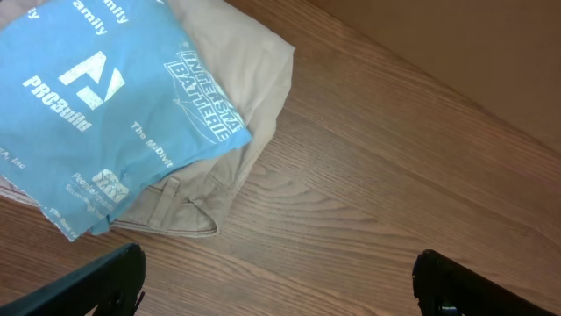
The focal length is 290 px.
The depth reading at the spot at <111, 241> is thirty-three centimetres.
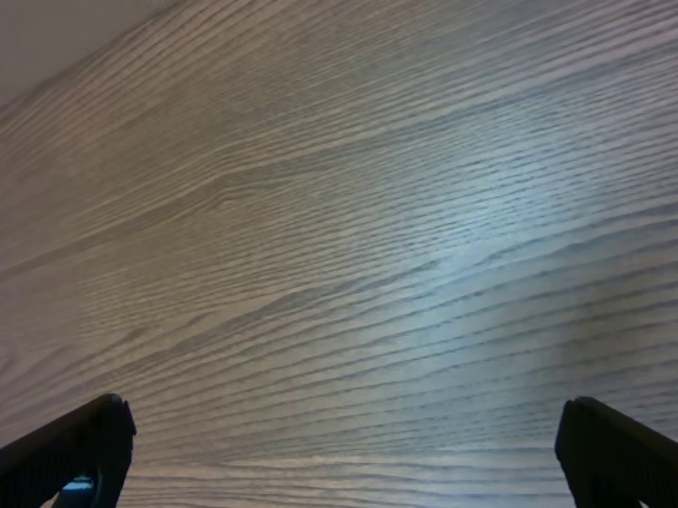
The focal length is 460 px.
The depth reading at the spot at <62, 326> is forty-four centimetres.
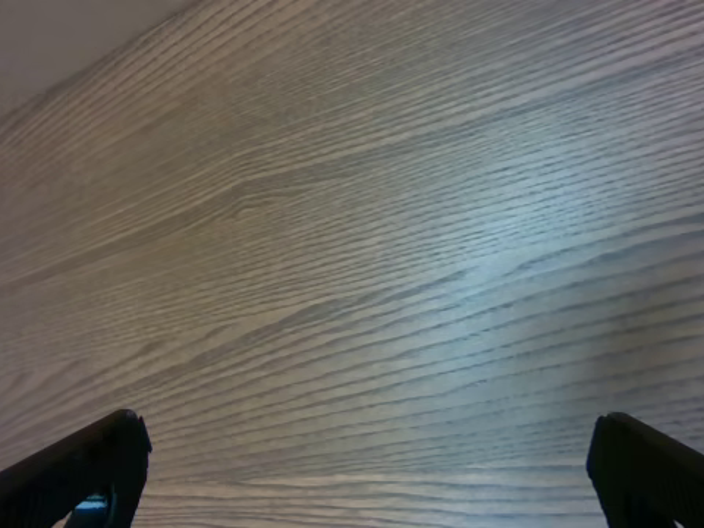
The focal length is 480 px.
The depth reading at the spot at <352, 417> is thirty-three centimetres.
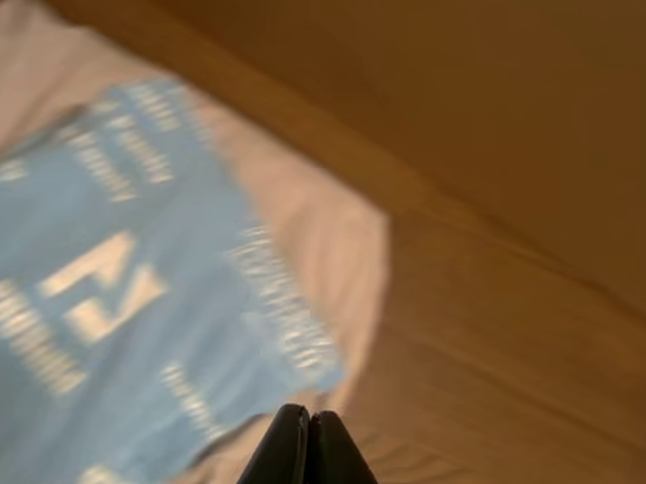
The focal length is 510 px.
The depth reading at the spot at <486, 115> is forty-three centimetres.
